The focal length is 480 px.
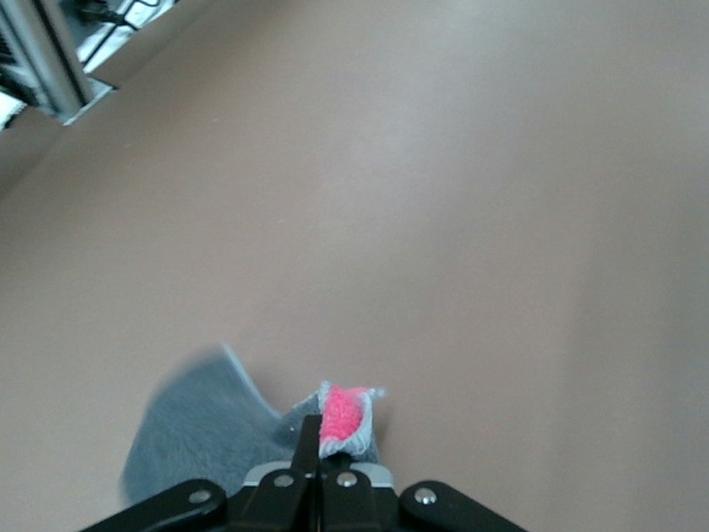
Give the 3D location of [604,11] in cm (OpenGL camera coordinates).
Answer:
(40.2, 40.9, -75.2)

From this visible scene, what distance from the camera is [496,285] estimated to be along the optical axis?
1.530ft

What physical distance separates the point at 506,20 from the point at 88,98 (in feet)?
1.902

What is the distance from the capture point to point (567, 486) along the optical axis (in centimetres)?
38.0

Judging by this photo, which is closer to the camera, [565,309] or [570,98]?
[565,309]

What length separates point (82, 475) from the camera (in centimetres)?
33.8

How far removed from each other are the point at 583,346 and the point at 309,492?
396 mm

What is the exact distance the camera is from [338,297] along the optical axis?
436 mm

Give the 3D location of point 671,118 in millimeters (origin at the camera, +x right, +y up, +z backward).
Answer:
(433, 202, -639)

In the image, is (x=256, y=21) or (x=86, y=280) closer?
(x=86, y=280)

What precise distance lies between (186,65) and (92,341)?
0.346 m

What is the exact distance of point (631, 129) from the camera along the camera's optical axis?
61.5 centimetres

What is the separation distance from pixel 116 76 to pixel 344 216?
0.312m

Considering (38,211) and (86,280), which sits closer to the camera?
(86,280)

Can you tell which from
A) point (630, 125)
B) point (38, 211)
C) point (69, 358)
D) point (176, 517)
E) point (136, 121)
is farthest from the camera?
point (630, 125)

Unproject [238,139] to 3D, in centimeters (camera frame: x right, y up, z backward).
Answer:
(-12.6, 13.7, -51.3)

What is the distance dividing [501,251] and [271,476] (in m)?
0.411

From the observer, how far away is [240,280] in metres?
0.431

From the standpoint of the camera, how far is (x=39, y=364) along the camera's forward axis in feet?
1.217

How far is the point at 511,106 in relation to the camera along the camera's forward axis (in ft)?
1.983

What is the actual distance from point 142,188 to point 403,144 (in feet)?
0.929

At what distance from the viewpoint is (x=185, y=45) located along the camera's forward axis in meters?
0.576

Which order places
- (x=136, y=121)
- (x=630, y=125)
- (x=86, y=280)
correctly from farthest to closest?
(x=630, y=125) > (x=136, y=121) > (x=86, y=280)
